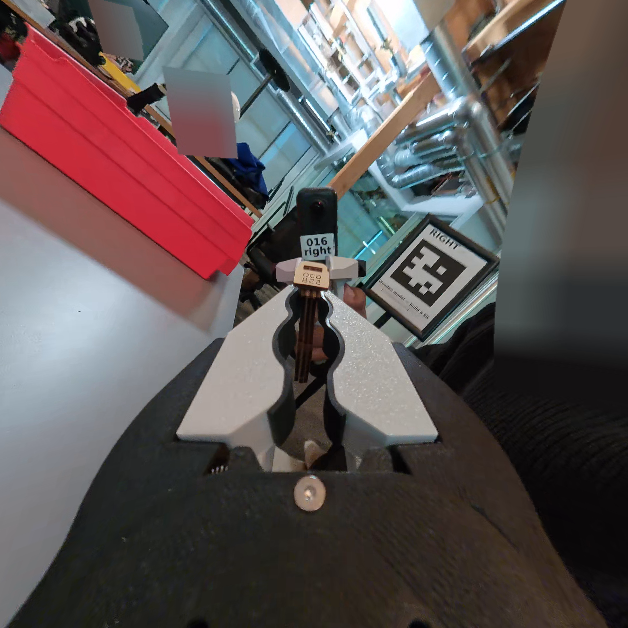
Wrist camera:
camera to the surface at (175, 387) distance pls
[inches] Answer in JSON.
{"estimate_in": 3.0}

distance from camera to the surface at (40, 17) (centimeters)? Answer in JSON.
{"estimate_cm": 187.0}

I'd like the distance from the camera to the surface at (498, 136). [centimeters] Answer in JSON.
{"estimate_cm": 211.2}

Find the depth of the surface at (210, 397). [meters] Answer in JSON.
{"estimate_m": 0.073}

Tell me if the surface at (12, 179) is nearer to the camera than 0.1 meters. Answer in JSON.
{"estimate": false}

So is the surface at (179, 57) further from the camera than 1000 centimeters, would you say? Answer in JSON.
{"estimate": false}

